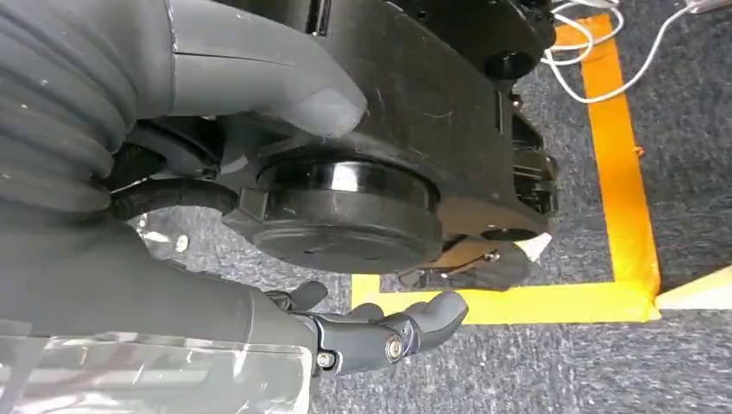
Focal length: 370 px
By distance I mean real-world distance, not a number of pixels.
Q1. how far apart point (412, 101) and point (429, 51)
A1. I get 4.2 cm.

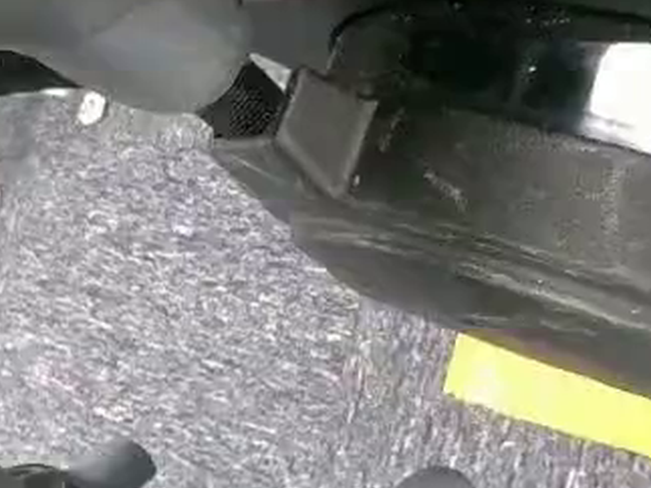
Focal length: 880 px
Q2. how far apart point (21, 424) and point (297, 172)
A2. I get 94.3 cm.

